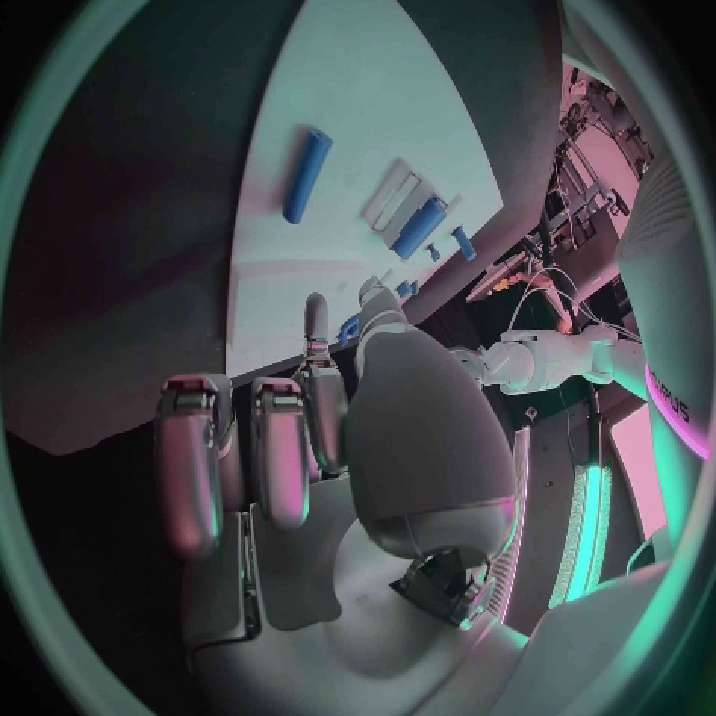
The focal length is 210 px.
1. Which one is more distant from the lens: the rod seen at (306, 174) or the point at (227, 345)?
point at (227, 345)
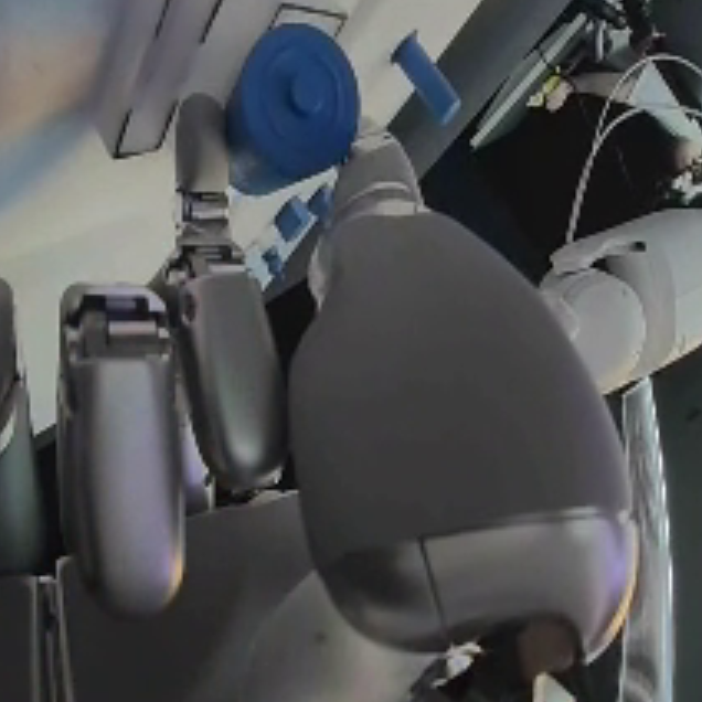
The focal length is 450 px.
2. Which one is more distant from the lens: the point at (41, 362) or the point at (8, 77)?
point at (41, 362)
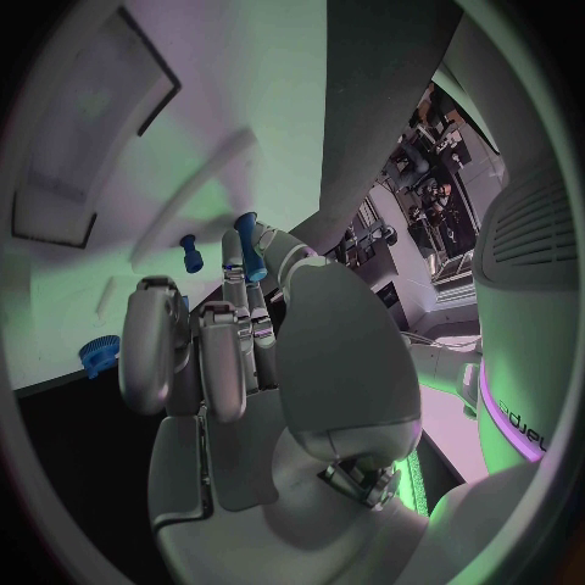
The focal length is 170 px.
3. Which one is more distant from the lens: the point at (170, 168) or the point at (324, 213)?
point at (324, 213)
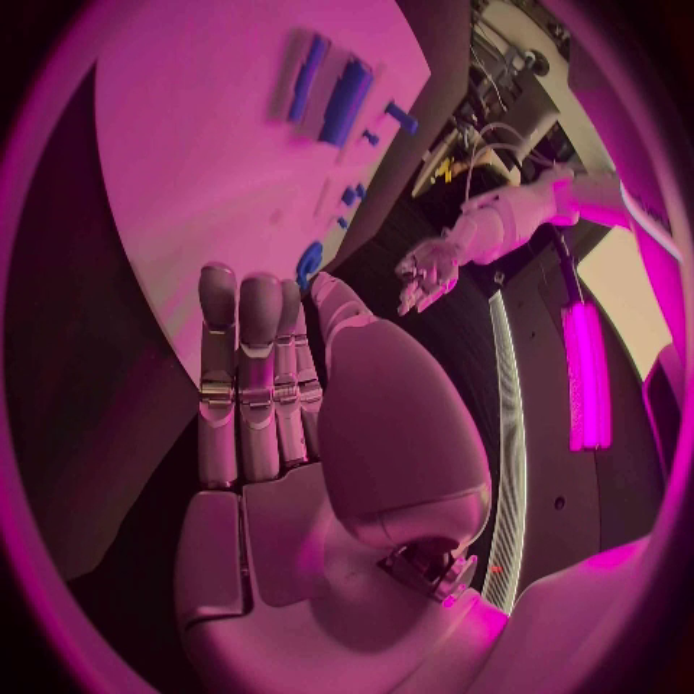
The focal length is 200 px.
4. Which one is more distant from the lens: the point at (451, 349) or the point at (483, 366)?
point at (483, 366)
